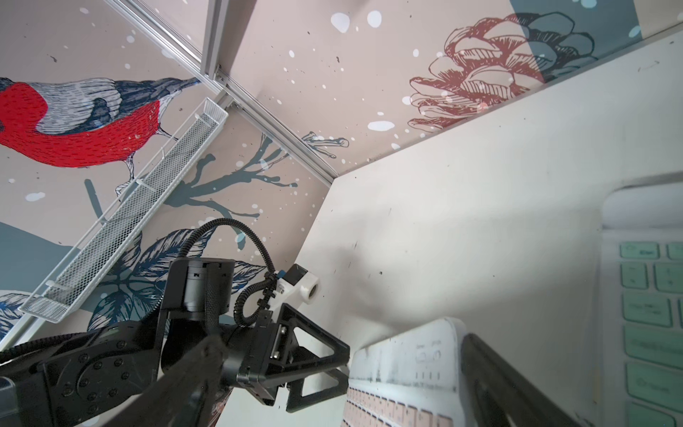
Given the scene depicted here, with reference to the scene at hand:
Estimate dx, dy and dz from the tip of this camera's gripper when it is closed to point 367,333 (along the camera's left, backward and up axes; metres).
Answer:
(-0.036, -0.222, -0.101)

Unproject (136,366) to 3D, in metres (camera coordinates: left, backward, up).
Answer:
(0.194, -0.228, -0.139)

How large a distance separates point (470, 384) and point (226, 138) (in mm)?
695

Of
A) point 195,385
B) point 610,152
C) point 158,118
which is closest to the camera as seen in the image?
point 195,385

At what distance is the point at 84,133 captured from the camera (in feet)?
1.62

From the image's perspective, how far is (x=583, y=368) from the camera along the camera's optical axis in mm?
159

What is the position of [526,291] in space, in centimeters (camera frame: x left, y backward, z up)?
(-16.1, -20.6, -6.5)

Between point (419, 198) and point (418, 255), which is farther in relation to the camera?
point (419, 198)

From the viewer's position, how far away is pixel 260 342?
226 millimetres

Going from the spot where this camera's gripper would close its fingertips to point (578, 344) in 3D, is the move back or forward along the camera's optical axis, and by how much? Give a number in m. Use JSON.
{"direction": "forward", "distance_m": 0.070}

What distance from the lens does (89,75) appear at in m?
0.50

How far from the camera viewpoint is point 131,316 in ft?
1.66

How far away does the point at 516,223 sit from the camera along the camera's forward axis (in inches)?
9.58

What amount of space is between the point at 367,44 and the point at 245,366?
1.532ft

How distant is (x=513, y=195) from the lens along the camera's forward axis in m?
0.26

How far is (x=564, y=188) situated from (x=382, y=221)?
242 millimetres

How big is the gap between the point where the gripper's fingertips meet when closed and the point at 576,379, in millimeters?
176

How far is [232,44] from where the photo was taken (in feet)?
1.76

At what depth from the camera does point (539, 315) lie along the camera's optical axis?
0.625ft

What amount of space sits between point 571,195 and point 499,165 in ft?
0.29

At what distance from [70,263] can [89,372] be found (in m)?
0.35

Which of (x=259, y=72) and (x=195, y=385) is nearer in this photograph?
(x=195, y=385)

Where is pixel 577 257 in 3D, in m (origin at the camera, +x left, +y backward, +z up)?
(-0.190, -0.192, -0.035)

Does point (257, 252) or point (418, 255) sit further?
point (257, 252)

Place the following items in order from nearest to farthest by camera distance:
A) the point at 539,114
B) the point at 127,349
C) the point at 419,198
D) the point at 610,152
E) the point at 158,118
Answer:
the point at 610,152, the point at 127,349, the point at 539,114, the point at 419,198, the point at 158,118

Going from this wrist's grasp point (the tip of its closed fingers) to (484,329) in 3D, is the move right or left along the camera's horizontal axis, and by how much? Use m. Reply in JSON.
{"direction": "right", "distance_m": 0.130}

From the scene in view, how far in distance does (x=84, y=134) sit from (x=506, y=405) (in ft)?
2.43
